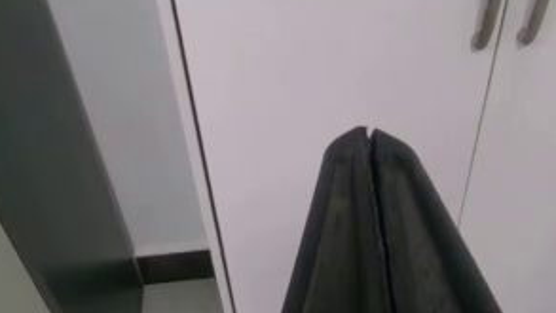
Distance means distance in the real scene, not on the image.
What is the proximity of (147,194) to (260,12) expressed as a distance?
590mm

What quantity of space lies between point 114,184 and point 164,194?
0.075 meters

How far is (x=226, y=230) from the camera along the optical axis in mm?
608

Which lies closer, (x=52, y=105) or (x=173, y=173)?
(x=52, y=105)

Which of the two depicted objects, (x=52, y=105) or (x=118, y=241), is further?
(x=118, y=241)

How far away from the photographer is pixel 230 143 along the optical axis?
0.527 metres

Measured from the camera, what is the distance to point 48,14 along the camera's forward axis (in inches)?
29.42

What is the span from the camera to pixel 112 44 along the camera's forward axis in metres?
0.791

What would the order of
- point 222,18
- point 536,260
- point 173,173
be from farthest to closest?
point 173,173 → point 536,260 → point 222,18

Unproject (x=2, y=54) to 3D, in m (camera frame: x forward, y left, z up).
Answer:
(0.606, 0.255, 0.095)

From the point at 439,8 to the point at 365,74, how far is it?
0.076 meters

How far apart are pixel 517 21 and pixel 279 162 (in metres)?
0.225

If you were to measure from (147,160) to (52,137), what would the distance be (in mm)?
217

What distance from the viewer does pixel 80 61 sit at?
0.805 metres

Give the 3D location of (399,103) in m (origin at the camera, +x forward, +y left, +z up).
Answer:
(0.519, -0.102, 0.044)

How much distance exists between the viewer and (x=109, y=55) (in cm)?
80.1

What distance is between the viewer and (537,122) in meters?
0.552

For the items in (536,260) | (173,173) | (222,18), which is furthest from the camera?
(173,173)

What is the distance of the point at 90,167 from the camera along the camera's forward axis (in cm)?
86.1

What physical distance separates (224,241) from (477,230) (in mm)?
267

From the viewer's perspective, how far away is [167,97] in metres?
0.849

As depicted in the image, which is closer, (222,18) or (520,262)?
(222,18)

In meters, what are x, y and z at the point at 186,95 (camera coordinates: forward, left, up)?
(0.483, 0.068, 0.046)
